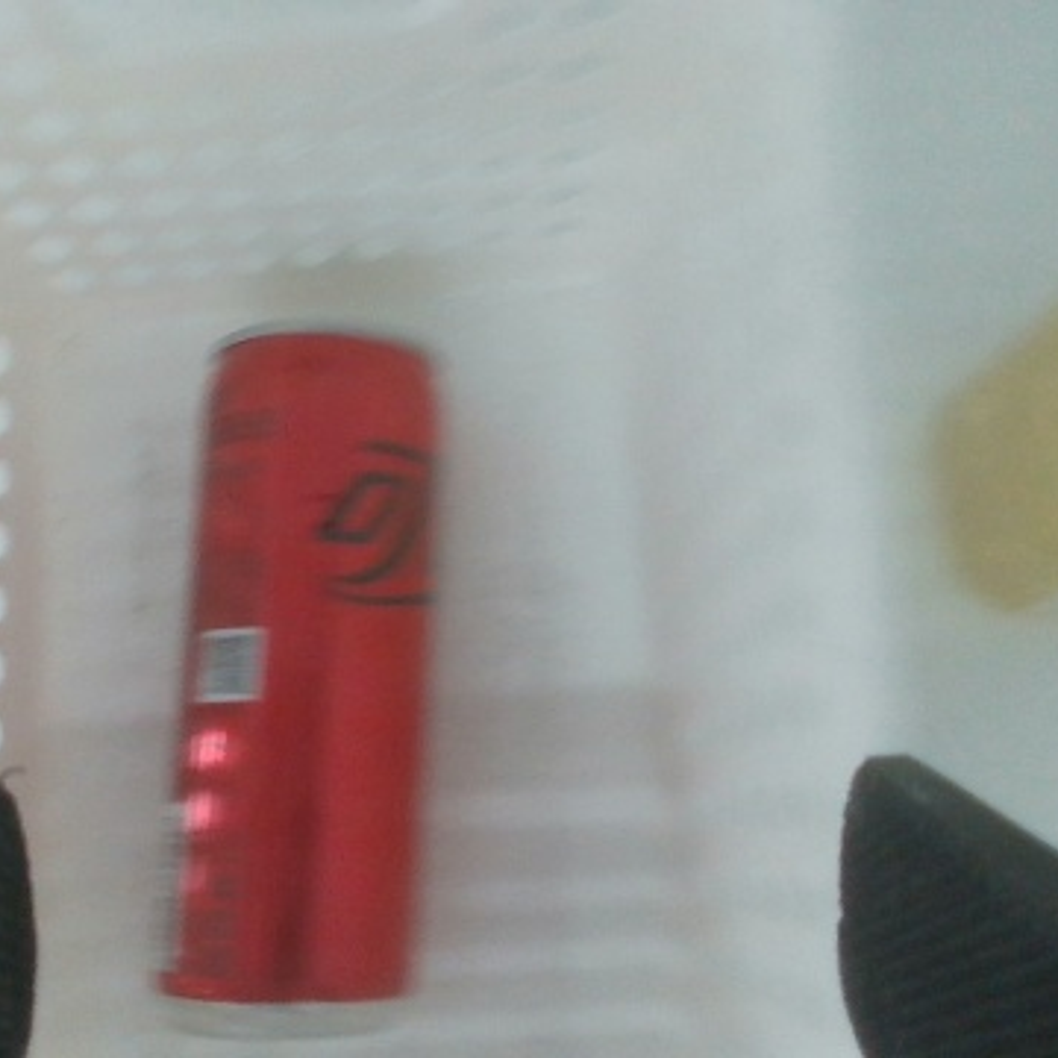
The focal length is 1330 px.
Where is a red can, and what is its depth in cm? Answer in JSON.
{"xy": [310, 618], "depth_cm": 25.6}
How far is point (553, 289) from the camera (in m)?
0.33
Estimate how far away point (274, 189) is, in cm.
30.2
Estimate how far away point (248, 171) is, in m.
0.30
